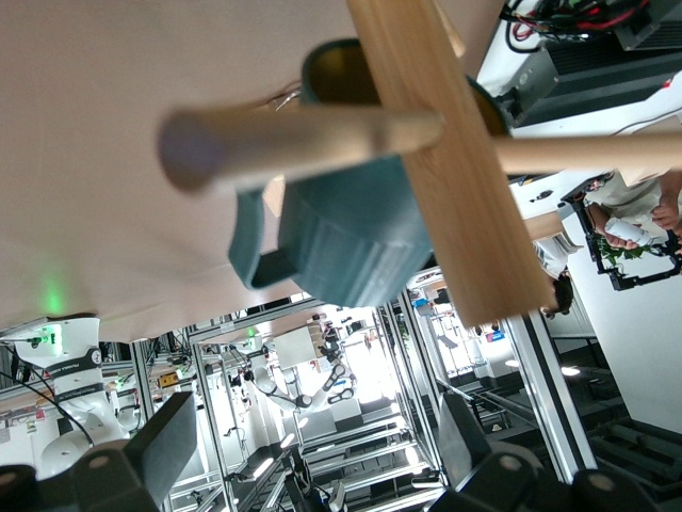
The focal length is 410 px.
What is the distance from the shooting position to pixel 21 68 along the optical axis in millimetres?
332

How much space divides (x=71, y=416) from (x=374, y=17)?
4.026 ft

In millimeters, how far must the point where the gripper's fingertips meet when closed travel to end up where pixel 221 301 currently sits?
1371

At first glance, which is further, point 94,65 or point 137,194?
point 137,194

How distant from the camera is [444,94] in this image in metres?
0.120

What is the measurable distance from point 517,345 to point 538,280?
473 mm

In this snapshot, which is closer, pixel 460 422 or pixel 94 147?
pixel 460 422

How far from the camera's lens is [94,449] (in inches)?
4.34

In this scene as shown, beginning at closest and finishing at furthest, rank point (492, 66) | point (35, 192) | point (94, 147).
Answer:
point (94, 147)
point (35, 192)
point (492, 66)

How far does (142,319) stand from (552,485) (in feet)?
4.813

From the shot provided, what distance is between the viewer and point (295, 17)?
363 millimetres

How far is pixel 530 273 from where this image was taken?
113 millimetres

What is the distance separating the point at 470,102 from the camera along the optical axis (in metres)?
0.120

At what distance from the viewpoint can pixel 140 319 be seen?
1364 millimetres

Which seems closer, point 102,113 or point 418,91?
point 418,91

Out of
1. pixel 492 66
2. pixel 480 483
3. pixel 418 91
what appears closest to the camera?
pixel 480 483

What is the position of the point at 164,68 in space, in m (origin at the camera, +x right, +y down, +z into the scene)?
(-0.165, -0.175, 0.375)

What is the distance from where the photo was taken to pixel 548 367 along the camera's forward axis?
1.721 feet

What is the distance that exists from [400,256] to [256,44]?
12.24 inches

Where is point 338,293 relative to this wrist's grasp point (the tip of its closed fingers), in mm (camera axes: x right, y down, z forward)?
(8, -47, 22)

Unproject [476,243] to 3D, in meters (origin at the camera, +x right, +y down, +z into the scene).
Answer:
(0.037, -0.005, 0.116)

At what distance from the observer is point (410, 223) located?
0.151m

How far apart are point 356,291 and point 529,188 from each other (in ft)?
3.945

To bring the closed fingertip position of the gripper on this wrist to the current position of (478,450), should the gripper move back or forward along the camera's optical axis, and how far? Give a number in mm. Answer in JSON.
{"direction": "back", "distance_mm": 50}

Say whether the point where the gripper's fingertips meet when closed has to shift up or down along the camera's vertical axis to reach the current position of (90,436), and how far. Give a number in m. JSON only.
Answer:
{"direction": "down", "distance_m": 0.376}

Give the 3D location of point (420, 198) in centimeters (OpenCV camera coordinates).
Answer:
(2.2, -1.8, 12.2)

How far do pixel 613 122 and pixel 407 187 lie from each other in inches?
38.30
